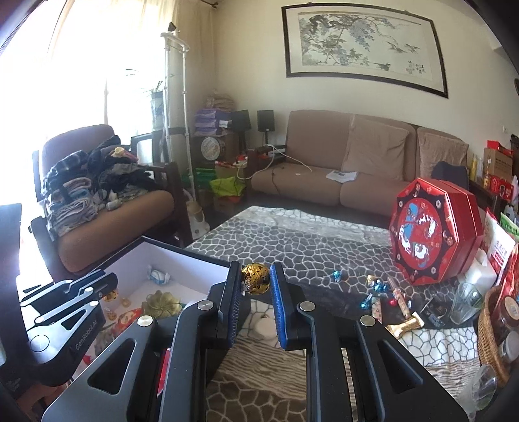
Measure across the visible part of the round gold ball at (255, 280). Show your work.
True size ~ 2.1 cm
Endpoints: (254, 262), (257, 295)
Size in the image = sqrt((257 - 254)**2 + (295 - 262)**2) = 33 px
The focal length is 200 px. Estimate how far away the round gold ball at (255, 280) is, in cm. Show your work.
Depth = focal length * true size / size in the image = 200 * 2.1 / 33 = 12.7 cm
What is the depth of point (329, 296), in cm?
39.9
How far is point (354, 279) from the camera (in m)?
0.438
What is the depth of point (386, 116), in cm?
136.3
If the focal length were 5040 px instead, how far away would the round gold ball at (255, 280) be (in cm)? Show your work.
Depth = focal length * true size / size in the image = 5040 * 2.1 / 33 = 320.7 cm
